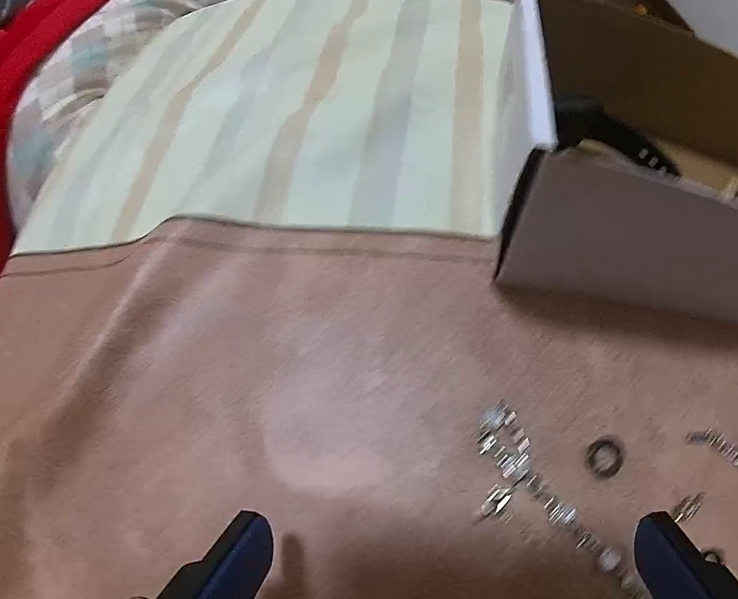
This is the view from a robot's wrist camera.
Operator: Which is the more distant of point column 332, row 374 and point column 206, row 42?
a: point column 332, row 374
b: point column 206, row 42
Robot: b
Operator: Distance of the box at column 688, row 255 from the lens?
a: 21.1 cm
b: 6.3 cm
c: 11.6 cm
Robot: c
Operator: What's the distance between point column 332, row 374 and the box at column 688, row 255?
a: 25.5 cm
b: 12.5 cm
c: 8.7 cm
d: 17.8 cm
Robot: b
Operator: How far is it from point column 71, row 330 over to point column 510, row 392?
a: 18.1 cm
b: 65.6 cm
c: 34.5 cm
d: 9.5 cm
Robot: a
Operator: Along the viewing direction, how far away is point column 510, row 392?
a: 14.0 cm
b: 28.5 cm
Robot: a
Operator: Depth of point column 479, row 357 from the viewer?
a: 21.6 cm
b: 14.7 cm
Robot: b
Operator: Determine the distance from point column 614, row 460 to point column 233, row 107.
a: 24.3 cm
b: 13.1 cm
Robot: a
